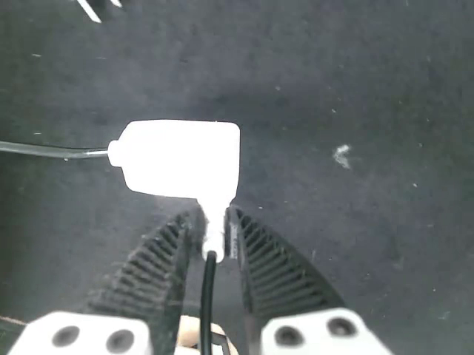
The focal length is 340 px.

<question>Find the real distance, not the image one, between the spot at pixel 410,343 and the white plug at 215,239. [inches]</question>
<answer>7.8 inches</answer>
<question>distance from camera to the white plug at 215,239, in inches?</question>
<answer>5.3 inches</answer>
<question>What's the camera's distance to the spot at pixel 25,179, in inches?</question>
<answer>8.0 inches</answer>
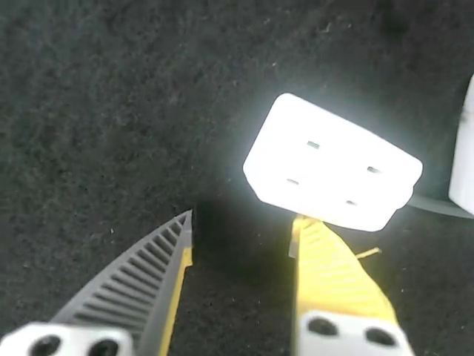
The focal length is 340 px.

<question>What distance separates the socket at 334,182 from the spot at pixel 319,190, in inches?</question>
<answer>0.2 inches</answer>
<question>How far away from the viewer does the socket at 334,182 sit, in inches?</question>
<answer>3.7 inches</answer>
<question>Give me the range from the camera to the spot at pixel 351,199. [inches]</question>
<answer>3.9 inches</answer>
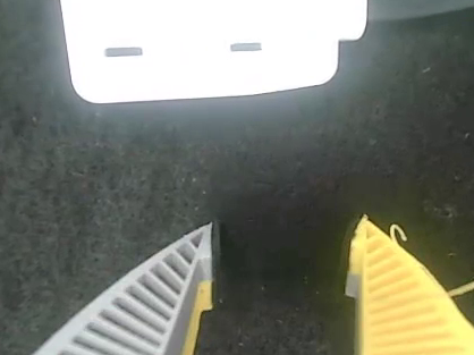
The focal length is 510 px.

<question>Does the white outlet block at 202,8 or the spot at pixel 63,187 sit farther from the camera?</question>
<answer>the spot at pixel 63,187</answer>
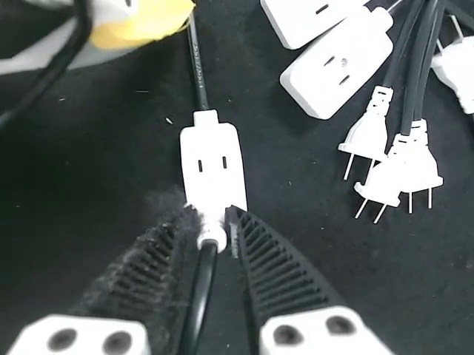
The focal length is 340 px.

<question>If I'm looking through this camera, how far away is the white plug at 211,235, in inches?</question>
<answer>5.2 inches</answer>
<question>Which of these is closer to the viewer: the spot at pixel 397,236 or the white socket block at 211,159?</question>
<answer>the white socket block at 211,159</answer>
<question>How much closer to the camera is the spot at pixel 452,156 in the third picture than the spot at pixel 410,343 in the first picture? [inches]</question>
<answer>4.9 inches</answer>
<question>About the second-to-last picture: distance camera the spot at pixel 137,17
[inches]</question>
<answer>3.4 inches</answer>
